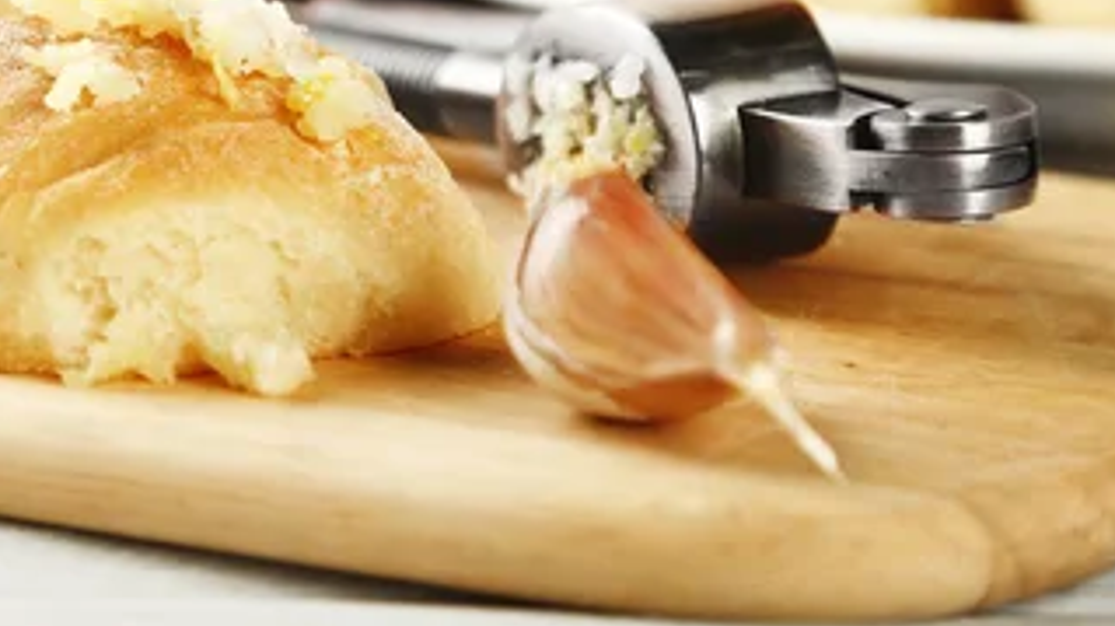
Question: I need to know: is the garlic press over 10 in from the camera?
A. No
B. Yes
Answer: B

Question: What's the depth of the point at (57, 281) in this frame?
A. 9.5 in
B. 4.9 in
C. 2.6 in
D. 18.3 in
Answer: D

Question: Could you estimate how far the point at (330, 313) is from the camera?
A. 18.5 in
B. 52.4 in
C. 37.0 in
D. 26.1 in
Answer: A

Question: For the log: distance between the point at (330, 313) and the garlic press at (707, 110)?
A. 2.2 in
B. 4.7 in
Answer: A

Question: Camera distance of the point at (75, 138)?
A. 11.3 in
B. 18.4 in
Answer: B

